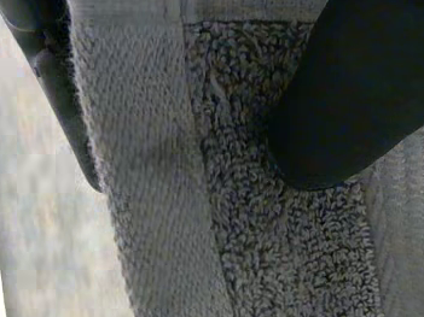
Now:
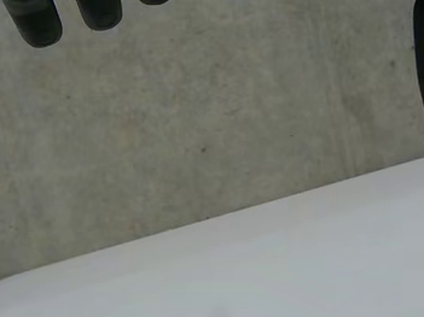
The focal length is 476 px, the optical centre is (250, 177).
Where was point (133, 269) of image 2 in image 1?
out of view
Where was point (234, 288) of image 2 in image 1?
out of view
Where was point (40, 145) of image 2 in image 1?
out of view
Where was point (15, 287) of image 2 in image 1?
out of view
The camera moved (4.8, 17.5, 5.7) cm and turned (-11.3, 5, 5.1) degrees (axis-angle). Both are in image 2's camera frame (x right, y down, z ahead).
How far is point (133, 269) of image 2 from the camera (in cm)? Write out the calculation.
Same point in image 1: out of view, so can't triangulate
Depth ≈ 55.7 cm
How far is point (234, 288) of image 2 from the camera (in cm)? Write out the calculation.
Same point in image 1: out of view, so can't triangulate
Depth ≈ 43.1 cm
